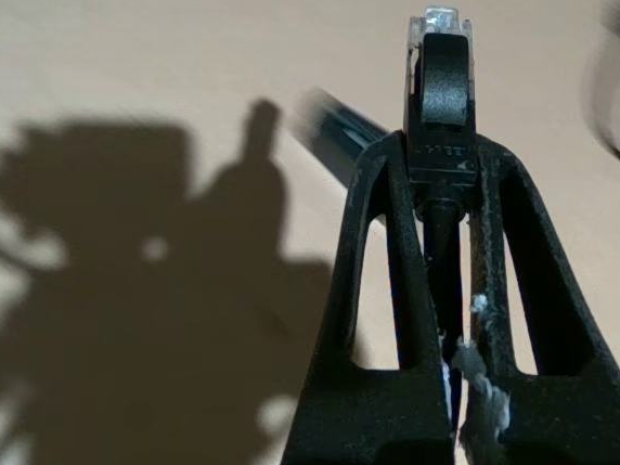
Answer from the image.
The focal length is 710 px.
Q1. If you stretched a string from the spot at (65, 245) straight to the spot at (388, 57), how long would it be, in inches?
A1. Around 6.7 inches.

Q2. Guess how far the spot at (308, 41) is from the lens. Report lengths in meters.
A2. Around 0.332 meters.

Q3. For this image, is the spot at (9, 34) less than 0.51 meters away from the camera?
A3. Yes.

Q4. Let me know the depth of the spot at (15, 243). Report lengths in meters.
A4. Around 0.277 meters.

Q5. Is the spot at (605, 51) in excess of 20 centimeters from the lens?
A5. Yes.

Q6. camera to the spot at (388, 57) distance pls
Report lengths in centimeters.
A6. Around 34.1 centimeters.

